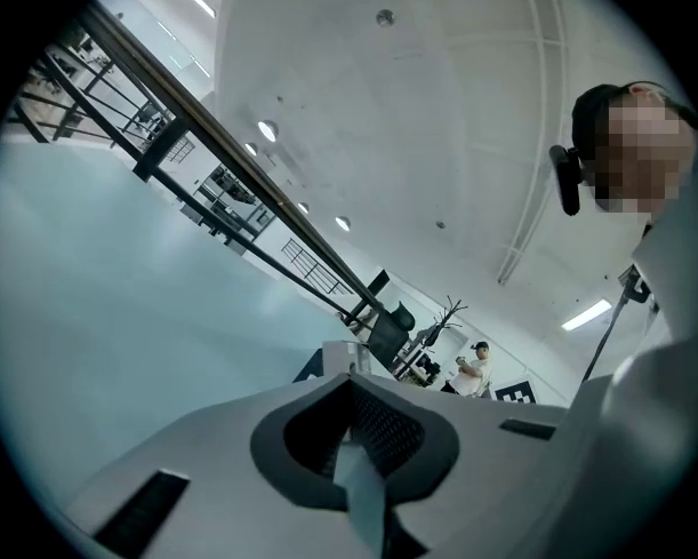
(1) How far off is point <229, 201> from whoever took this picture (meters)?
Solution: That's 5.71 m.
(2) Is point <401, 342> less than 2.7 m out from the lens?
Solution: Yep
(3) Is point <417, 234> at less than 2 m from the camera?
Solution: Nope
(4) Is point <311, 133> less than 7.4 m away from where the picture was taken?
Solution: Yep
(5) From the camera, how far is point <384, 210> (meters)?
Solution: The camera is 4.47 m from point <384, 210>.
